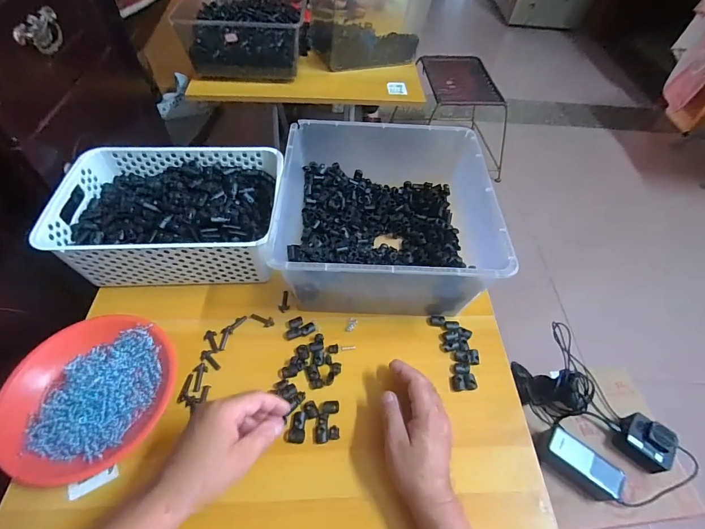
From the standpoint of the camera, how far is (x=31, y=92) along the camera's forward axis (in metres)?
0.482

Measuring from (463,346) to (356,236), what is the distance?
0.242 meters

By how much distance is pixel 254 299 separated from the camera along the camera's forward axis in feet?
1.774

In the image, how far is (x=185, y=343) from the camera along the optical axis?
0.493 m

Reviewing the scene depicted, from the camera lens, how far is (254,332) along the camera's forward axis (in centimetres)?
50.7

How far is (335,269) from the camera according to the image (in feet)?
1.363

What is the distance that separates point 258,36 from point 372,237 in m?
0.665

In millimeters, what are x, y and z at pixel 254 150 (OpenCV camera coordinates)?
(-159, -185, 586)

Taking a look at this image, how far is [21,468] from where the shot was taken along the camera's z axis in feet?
1.295

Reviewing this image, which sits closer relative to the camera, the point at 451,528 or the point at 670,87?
the point at 451,528

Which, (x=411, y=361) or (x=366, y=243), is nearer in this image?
(x=411, y=361)

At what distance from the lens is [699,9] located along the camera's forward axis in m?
1.825

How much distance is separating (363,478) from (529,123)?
2.113 metres

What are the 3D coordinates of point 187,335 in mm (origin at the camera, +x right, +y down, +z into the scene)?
(-230, 98, 499)

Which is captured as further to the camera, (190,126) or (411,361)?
(190,126)

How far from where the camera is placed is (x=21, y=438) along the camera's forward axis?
411 millimetres

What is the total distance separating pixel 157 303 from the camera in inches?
20.65

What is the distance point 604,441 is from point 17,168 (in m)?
1.059

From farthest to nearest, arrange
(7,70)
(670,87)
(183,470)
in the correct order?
(670,87) → (7,70) → (183,470)

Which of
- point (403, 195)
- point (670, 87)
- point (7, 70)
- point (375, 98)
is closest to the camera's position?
point (7, 70)

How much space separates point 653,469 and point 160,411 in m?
0.822

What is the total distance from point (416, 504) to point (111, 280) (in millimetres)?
495

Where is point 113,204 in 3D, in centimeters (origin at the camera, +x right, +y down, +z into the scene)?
(-36.7, -9.2, 55.2)
